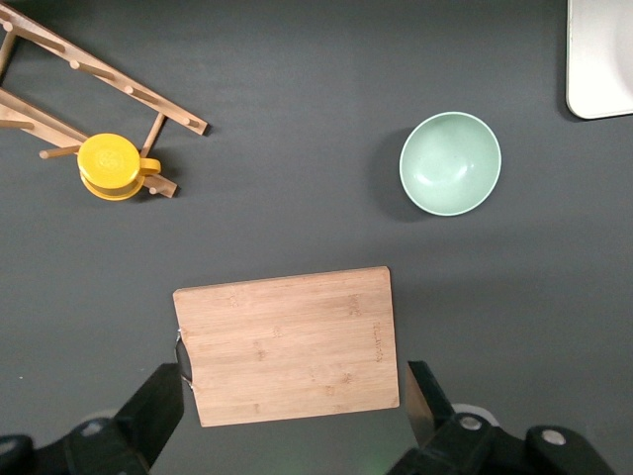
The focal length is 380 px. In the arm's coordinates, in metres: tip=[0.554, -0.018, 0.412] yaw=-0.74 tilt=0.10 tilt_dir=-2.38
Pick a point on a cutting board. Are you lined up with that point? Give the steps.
Cutting board: pixel (286, 344)
Spot straight below the gripper: (314, 231)
Error right in the picture: about -0.048 m
Error up in the picture: about -0.177 m
Picture right, in the arm's axes = (cos(yaw), sin(yaw)) = (cos(-0.74), sin(-0.74)) = (0.738, -0.674)
Picture up, in the arm's axes = (-sin(yaw), cos(yaw)) = (0.674, 0.738)
Move = error right * picture right + error up * picture up = -0.048 * (0.738, -0.674) + (-0.177) * (0.674, 0.738) = (-0.155, -0.098) m
Goal = tip + move = (0.554, -0.018) + (-0.155, -0.098) = (0.399, -0.116) m
Length of the move = sqrt((-0.155)^2 + (-0.098)^2) = 0.183 m
Lined up (within 0.02 m)? 0.183 >= 0.02, so no
